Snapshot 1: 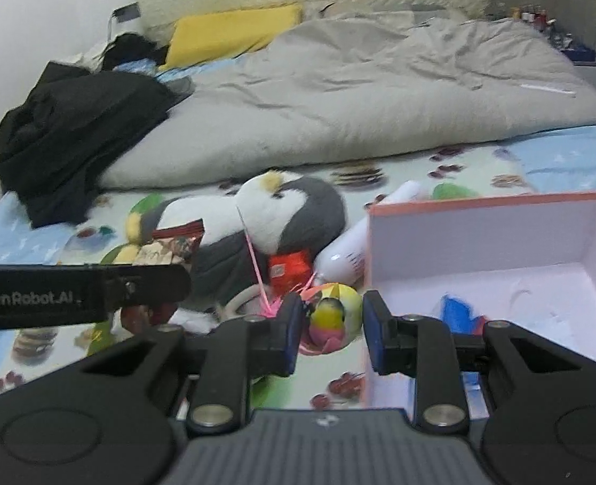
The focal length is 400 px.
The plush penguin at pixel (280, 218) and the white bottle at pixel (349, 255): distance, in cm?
9.9
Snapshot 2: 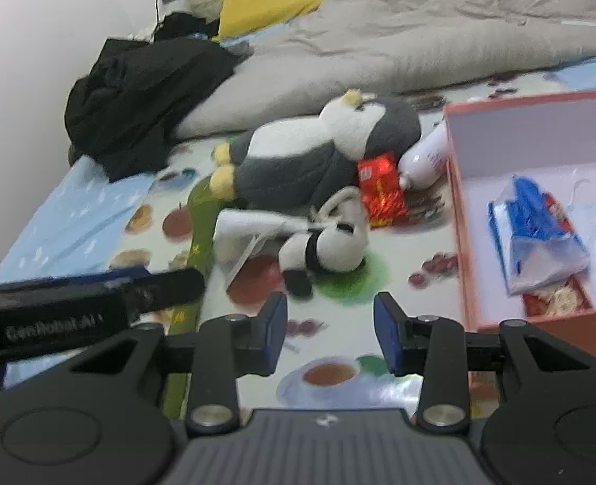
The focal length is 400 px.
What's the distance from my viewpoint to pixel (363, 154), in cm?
54.3
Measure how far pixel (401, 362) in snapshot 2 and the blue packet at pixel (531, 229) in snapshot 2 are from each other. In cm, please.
33.3
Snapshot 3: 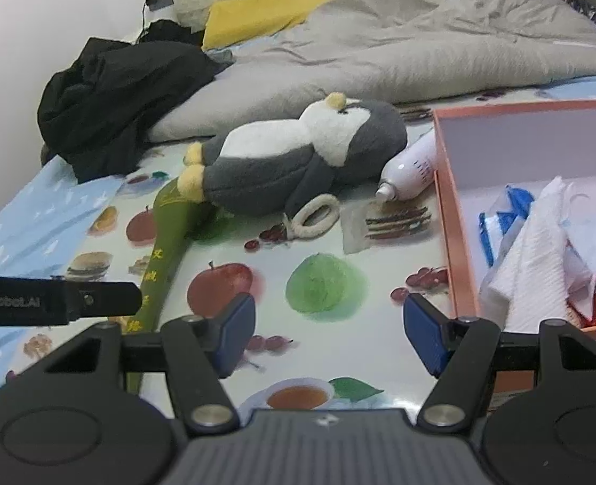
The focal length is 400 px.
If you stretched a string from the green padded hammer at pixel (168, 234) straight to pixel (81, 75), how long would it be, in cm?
58.6
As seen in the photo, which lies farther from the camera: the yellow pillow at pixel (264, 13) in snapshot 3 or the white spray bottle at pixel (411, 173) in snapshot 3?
yellow pillow
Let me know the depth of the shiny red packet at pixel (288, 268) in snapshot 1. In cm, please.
50.1
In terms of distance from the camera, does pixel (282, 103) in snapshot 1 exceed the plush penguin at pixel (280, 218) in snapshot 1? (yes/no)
Yes.
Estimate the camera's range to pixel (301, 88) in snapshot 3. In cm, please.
72.8
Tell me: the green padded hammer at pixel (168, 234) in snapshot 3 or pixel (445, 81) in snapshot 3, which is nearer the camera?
green padded hammer at pixel (168, 234) in snapshot 3
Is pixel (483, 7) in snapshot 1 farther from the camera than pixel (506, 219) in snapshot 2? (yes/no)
Yes.
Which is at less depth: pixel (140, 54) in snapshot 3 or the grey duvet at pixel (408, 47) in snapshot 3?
grey duvet at pixel (408, 47) in snapshot 3
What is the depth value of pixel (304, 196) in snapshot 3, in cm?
51.2
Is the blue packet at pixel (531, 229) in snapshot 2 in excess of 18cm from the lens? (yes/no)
Yes.
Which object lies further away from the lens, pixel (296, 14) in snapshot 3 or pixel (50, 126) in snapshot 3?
pixel (296, 14) in snapshot 3
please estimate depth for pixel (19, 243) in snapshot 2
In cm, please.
84.4
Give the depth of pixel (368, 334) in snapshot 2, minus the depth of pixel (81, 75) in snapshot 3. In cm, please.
-38.4
